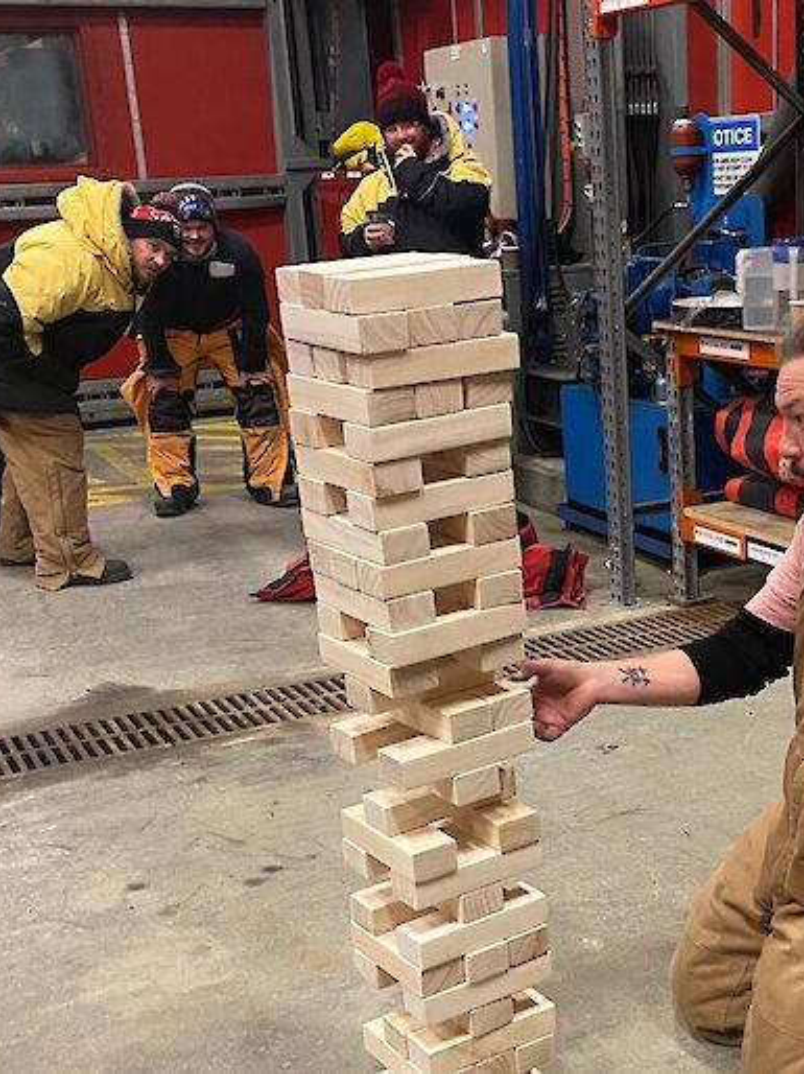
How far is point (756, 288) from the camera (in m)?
4.363
